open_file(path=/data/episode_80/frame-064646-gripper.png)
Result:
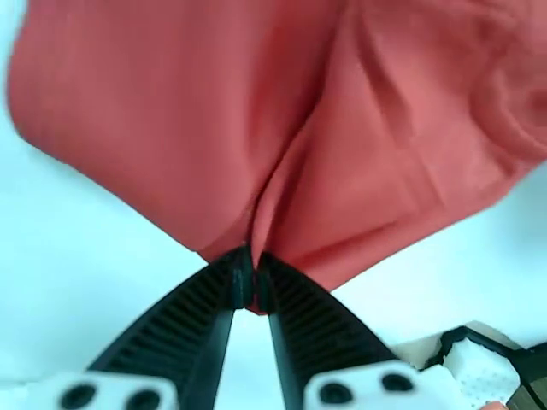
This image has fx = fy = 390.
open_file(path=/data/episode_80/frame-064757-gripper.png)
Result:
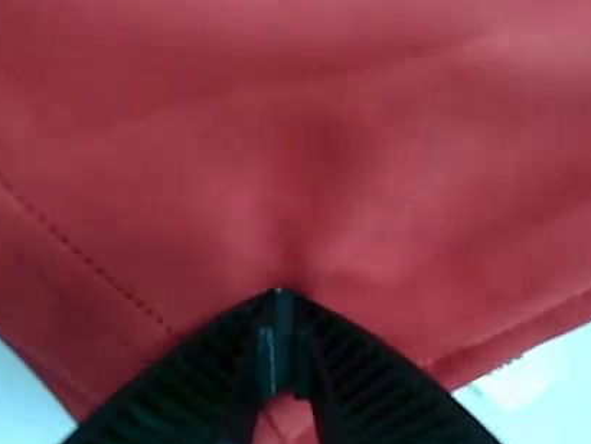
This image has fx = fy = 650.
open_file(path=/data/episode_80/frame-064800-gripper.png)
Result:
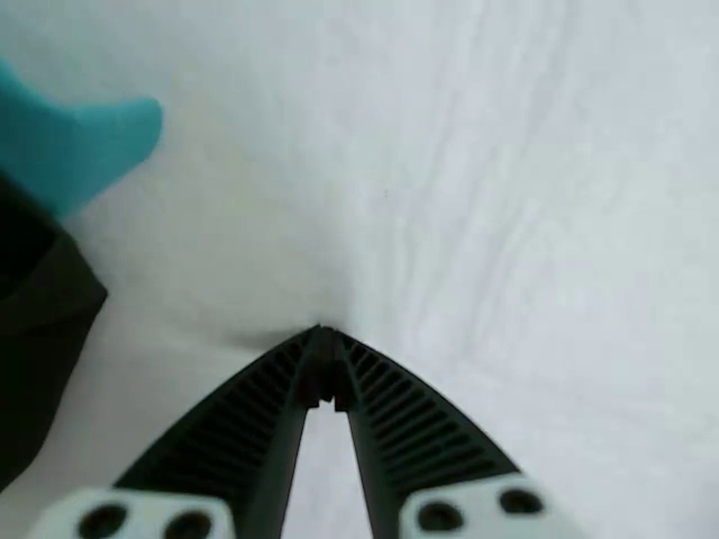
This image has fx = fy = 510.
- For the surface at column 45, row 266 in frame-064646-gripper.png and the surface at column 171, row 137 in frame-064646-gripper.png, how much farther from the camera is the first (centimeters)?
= 3.8
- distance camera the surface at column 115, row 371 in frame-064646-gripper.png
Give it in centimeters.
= 7.9
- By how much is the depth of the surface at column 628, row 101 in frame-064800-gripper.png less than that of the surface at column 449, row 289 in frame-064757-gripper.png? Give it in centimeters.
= 2.7
